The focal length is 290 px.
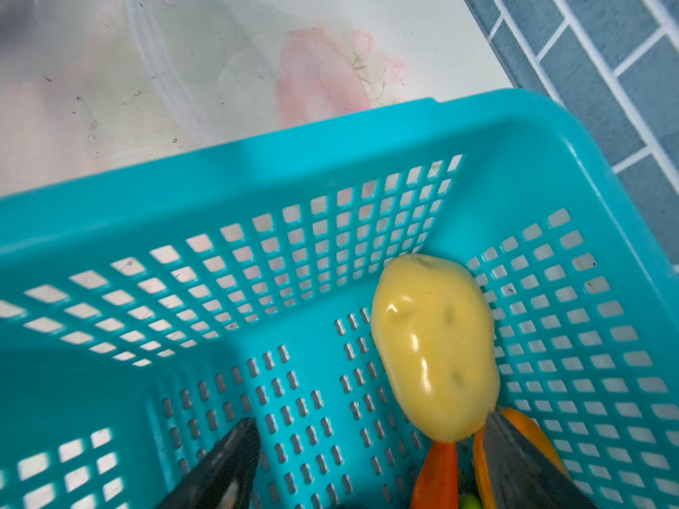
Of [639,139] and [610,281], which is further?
[639,139]

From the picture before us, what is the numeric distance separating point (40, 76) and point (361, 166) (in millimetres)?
242

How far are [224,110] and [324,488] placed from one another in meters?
0.240

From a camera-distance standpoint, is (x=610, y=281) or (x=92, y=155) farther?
(x=92, y=155)

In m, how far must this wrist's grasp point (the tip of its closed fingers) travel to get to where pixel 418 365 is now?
0.050

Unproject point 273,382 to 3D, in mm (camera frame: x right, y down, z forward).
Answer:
(-38, 71, 171)

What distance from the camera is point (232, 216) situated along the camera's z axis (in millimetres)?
99

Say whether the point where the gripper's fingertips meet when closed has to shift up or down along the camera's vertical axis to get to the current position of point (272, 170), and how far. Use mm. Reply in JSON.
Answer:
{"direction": "up", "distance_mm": 79}

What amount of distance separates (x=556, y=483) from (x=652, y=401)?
95mm

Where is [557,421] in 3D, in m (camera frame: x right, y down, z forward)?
(0.120, 0.086, 0.144)

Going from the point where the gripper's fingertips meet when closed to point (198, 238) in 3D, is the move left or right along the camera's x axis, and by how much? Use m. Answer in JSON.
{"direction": "left", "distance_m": 0.054}

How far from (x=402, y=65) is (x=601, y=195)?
0.209 meters

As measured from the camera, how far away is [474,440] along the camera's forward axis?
162 millimetres

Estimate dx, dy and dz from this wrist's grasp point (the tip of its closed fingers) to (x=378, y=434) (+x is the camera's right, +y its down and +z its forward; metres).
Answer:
(0.016, 0.047, 0.075)

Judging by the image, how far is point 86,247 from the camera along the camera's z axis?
0.085 meters

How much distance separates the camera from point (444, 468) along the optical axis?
0.440 ft

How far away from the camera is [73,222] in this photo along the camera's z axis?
0.083 meters

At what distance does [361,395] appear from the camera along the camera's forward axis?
0.171 m

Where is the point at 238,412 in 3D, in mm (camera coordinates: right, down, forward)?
(-56, 83, 163)

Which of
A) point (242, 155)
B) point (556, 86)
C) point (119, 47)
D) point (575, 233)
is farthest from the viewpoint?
point (556, 86)

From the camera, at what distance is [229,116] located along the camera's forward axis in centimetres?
22.1

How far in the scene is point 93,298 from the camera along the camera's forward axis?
0.101 metres

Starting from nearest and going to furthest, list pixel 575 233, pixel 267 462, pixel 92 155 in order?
pixel 575 233 → pixel 267 462 → pixel 92 155

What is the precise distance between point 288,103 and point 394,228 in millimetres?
143

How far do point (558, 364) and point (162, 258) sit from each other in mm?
183

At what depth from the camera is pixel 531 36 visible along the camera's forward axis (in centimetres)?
27.4
